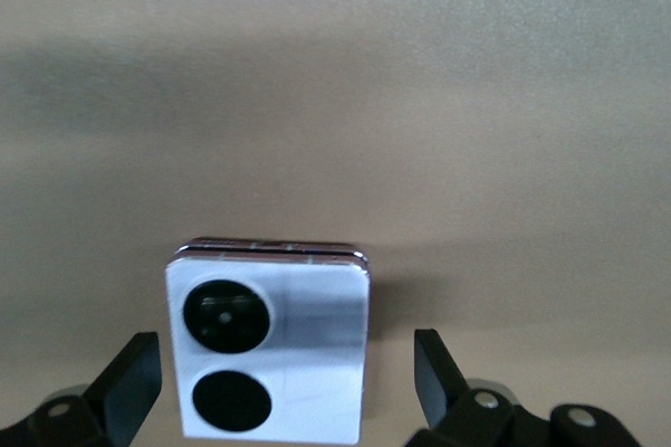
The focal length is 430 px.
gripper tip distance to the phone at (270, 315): 0.5 inches
